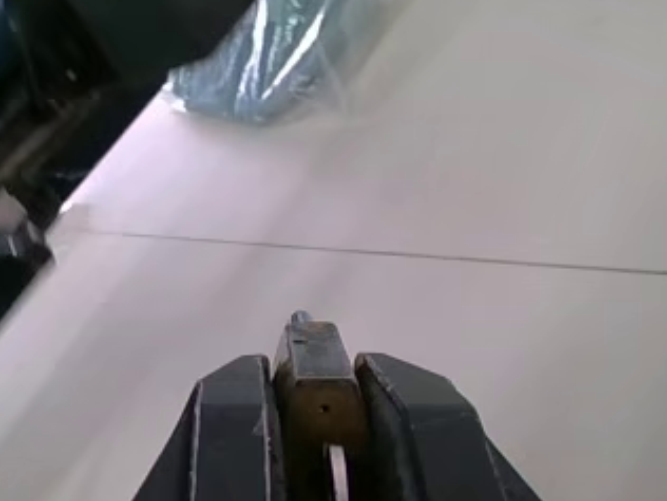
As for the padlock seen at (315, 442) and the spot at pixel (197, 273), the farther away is the spot at pixel (197, 273).
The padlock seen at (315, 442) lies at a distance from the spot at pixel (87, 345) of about 439 millimeters.
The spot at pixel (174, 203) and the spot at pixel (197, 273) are 96 millimeters apart.
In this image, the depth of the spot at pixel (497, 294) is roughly 321 millimeters.
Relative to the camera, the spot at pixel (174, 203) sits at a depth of 557 millimeters.
